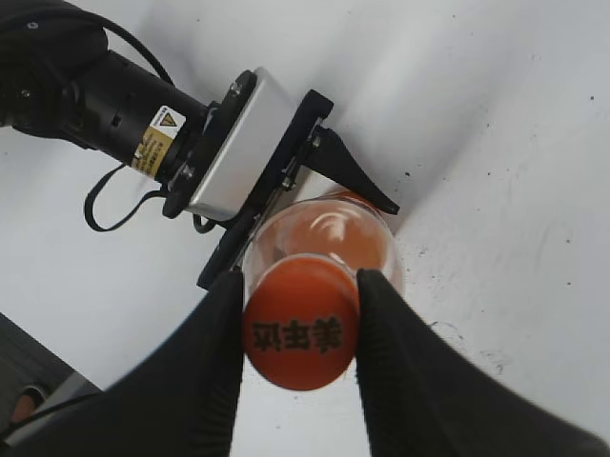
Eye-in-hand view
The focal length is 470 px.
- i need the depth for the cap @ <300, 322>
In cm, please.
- About 10.3 centimeters.
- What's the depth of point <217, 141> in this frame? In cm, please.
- About 21.6 centimeters.
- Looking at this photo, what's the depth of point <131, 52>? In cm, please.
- About 37.6 centimeters.
